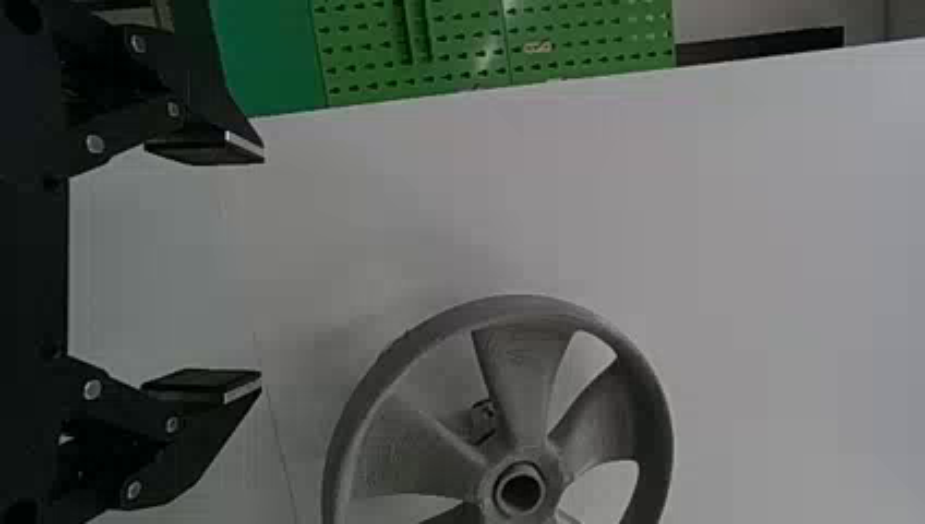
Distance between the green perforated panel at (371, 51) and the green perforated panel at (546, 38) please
0.440m.
